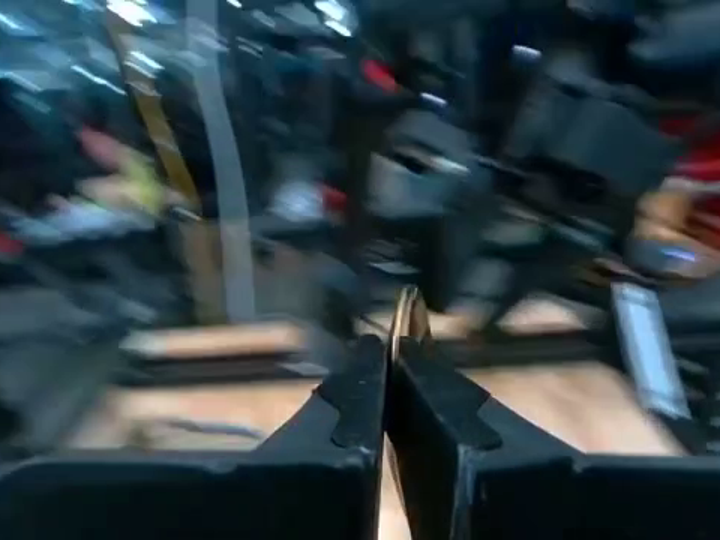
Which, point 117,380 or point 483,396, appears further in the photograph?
point 117,380

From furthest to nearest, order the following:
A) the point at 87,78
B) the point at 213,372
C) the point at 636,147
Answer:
1. the point at 87,78
2. the point at 213,372
3. the point at 636,147

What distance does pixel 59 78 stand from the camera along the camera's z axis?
2.999 meters

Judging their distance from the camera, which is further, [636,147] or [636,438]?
[636,438]

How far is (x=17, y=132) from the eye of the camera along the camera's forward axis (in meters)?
3.080

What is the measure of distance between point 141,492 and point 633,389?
680 millimetres

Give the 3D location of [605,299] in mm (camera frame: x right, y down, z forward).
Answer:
(321, 39, 660)

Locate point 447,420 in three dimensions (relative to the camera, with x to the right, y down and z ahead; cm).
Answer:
(1.2, 2.1, 6.7)

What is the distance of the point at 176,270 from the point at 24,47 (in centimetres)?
184.3

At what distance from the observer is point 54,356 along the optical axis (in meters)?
2.694

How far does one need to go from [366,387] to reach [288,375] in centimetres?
64.8

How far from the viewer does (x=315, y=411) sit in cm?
6.9

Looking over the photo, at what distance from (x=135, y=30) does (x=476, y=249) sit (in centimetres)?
328.9

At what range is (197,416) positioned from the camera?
63.7 cm

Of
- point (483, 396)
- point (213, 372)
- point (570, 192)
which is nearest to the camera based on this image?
point (483, 396)

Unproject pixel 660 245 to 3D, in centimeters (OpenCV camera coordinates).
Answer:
(18.0, -1.5, 30.4)

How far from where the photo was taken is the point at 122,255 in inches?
103.80

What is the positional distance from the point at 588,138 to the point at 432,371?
0.767 feet

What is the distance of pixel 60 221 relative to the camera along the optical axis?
251.7 centimetres

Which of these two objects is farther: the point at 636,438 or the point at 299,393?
the point at 299,393

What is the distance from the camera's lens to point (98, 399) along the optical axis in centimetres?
69.7

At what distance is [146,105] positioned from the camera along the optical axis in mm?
3016

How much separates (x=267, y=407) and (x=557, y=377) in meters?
0.380
